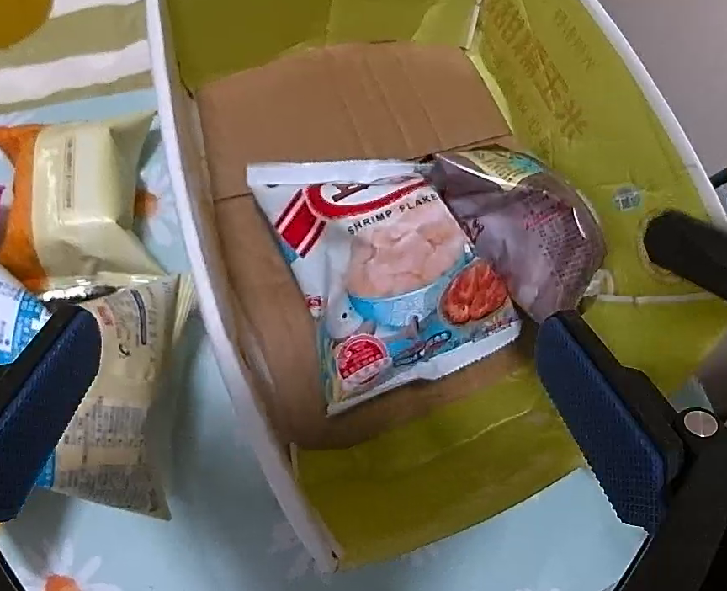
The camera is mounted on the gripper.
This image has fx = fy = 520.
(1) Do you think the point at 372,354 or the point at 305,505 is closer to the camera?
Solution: the point at 305,505
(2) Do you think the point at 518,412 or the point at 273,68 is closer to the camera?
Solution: the point at 518,412
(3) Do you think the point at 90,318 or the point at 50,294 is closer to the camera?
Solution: the point at 90,318
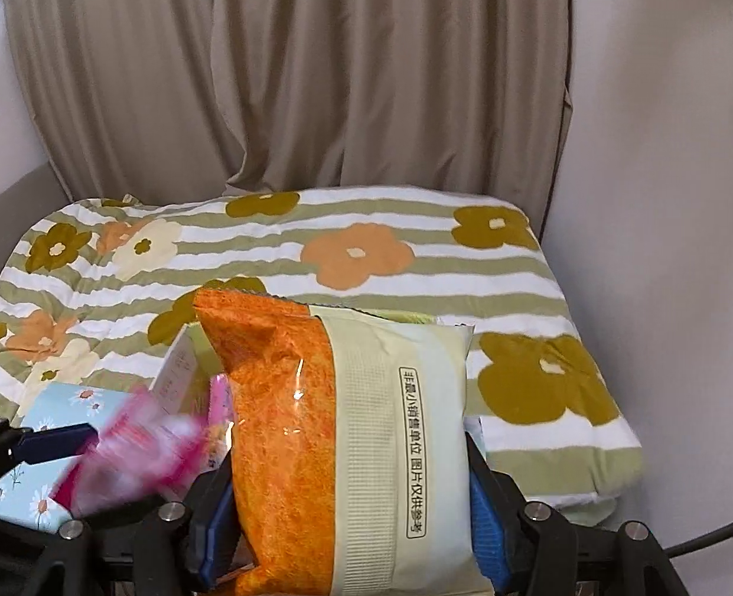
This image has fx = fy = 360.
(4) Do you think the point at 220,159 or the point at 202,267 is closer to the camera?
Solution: the point at 202,267
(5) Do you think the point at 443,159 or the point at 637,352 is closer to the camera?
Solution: the point at 637,352
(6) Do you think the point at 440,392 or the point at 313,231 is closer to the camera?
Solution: the point at 440,392
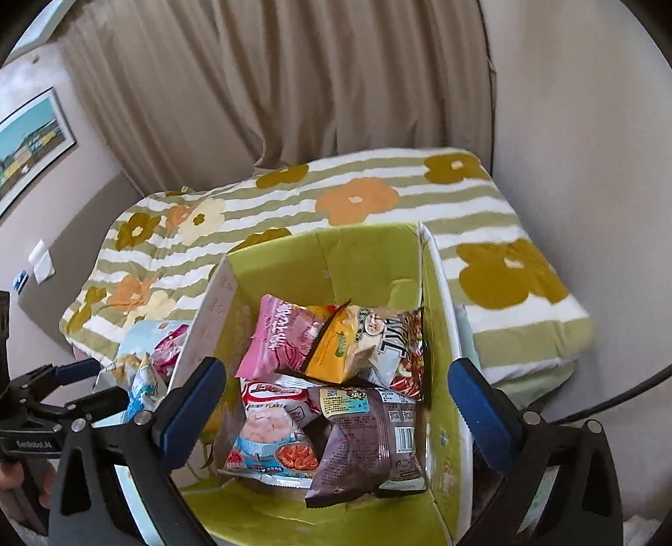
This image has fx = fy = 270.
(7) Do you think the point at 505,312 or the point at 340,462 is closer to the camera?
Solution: the point at 340,462
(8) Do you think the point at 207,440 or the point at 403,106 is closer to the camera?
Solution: the point at 207,440
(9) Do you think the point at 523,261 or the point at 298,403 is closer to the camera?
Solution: the point at 298,403
